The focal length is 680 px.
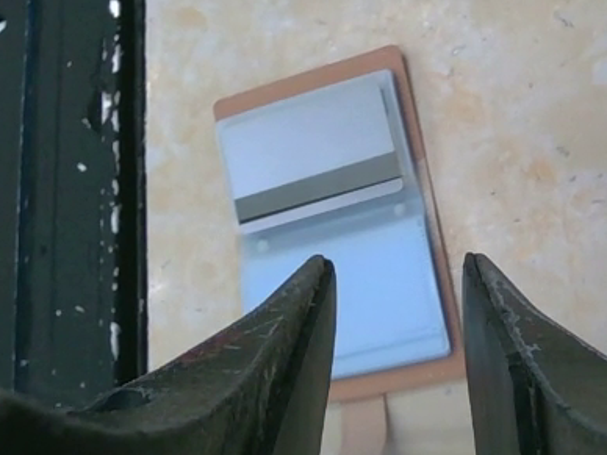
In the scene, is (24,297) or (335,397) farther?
(24,297)

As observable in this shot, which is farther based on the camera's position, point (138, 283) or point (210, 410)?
point (138, 283)

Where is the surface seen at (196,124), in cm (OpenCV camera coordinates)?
(-5.6, -5.6, 37.4)

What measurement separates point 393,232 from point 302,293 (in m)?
0.19

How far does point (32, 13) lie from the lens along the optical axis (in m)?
0.43

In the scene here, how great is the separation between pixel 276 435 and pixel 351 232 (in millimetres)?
235

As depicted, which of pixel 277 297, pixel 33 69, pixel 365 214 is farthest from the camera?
pixel 33 69

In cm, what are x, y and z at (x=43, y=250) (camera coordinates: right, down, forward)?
(-14.1, 1.2, 40.5)

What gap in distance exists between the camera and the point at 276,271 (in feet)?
1.09

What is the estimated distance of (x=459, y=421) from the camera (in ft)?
0.97

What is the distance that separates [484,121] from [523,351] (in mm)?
231

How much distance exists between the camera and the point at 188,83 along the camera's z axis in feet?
1.24

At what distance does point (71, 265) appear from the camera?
1.296 ft

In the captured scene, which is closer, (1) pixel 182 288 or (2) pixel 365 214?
(2) pixel 365 214

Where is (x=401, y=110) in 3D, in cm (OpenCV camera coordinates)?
(4.6, -5.5, 31.2)

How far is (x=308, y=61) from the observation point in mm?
348

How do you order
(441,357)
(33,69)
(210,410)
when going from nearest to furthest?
(210,410)
(441,357)
(33,69)

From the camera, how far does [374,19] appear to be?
334 mm

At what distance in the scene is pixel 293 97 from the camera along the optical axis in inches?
13.14

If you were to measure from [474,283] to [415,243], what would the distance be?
0.18 meters

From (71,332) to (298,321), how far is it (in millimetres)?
311

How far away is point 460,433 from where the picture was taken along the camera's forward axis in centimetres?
29.4

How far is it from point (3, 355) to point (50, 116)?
0.14m
